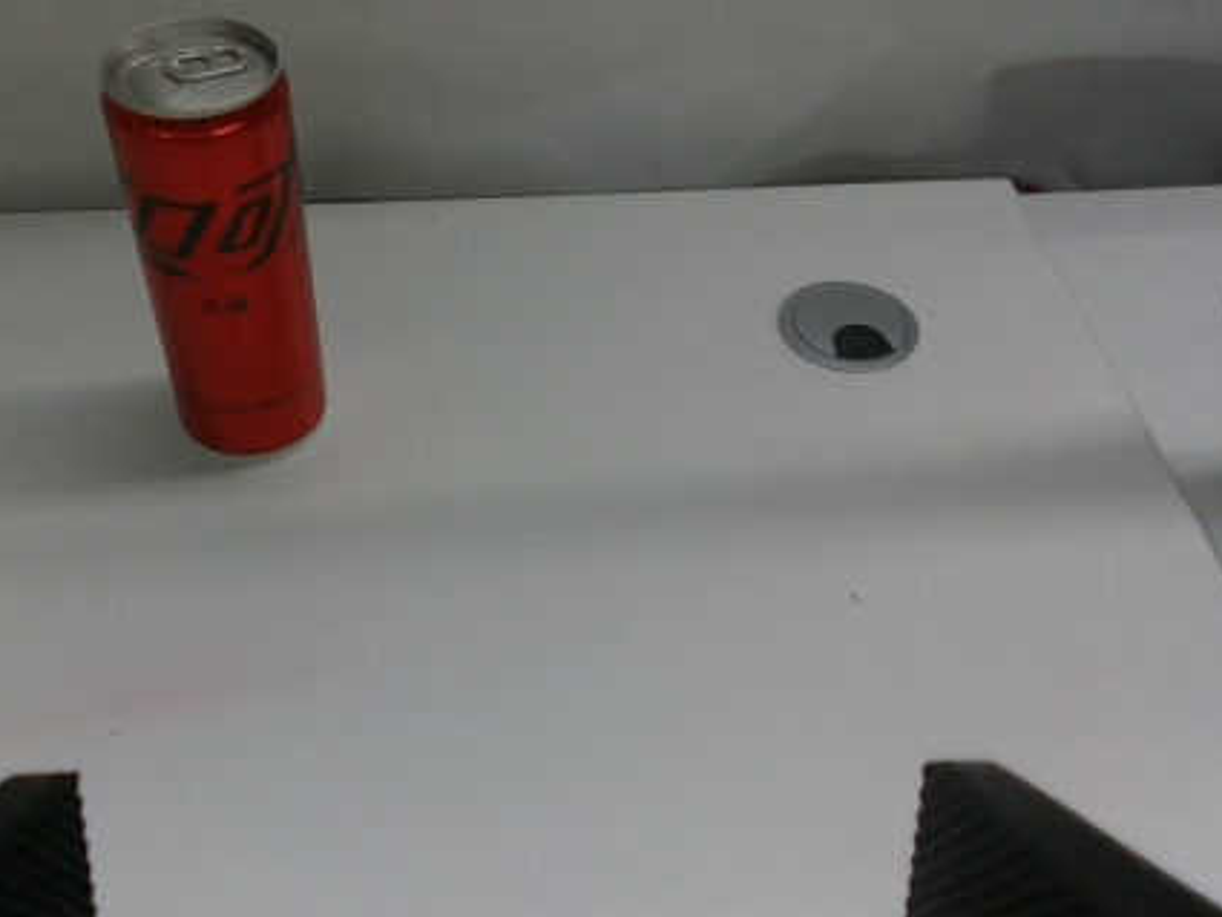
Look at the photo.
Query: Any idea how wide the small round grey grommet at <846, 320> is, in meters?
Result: 0.056 m.
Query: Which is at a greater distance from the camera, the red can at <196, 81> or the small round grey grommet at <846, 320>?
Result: The small round grey grommet.
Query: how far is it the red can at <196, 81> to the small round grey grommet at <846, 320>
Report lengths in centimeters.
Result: 29.2 cm.
